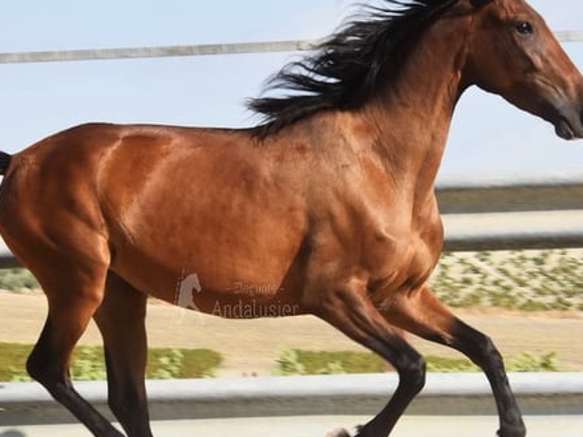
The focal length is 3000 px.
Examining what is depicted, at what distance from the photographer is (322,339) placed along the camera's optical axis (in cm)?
1645

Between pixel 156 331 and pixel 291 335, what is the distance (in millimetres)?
873

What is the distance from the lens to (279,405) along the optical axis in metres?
11.3

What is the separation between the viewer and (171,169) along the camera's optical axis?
11009mm

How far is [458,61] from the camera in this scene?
1104 centimetres

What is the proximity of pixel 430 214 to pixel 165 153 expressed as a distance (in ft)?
3.32

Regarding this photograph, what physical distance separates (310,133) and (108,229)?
826 millimetres

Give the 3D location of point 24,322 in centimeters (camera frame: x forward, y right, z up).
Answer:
(1709, -152, -59)

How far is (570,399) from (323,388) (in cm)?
92

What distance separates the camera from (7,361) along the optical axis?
50.9 feet

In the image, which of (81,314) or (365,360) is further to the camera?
(365,360)

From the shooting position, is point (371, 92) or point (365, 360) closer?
point (371, 92)

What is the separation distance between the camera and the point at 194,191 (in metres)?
10.9

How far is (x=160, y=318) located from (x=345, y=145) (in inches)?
219

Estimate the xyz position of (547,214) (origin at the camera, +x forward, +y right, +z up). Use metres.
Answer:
(11.53, 0.98, 0.02)

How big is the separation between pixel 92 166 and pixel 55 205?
20cm

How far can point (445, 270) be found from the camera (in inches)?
631

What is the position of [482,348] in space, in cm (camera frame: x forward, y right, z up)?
(1073, 68, -46)

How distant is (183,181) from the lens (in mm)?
10938

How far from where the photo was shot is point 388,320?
1106 cm

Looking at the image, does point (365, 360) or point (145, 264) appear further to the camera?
point (365, 360)
